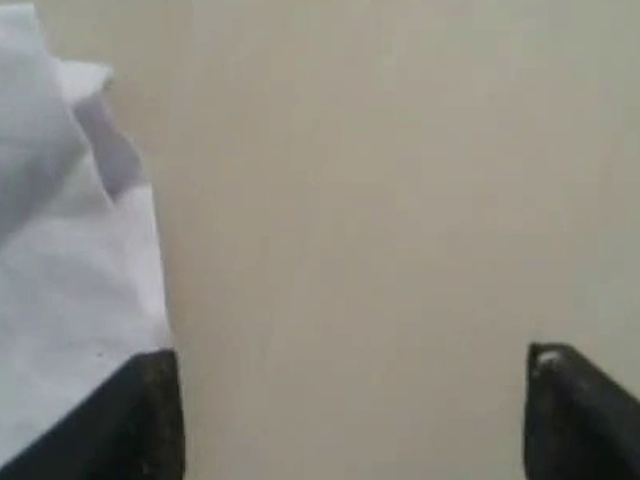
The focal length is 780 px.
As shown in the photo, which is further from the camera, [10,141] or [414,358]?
[414,358]

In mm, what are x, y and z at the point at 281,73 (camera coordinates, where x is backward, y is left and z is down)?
(-182, 9, -39)

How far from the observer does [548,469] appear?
0.108m

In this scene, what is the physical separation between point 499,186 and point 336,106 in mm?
43

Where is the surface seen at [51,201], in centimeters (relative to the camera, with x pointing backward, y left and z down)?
(-16.7, 5.7, -0.8)

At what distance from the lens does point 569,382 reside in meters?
0.101

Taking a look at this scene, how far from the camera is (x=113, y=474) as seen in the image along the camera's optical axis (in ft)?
0.302

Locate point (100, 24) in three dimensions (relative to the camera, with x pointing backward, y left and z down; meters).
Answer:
(-0.182, 0.051, -0.050)

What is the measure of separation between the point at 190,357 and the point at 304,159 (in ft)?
0.184

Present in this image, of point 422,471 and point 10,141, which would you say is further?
point 422,471

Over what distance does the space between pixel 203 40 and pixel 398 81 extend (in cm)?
4.7

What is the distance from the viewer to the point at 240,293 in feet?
0.626

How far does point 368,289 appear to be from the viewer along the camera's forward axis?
0.189 meters

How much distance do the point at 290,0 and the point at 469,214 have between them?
0.065 metres

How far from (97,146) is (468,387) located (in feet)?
0.339

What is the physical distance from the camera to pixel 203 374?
19.5 cm

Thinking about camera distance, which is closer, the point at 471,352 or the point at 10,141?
the point at 10,141

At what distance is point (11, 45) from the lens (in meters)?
0.152

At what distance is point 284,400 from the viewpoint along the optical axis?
19.4cm

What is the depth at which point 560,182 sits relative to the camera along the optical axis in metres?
0.182

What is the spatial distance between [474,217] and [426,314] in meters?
0.026
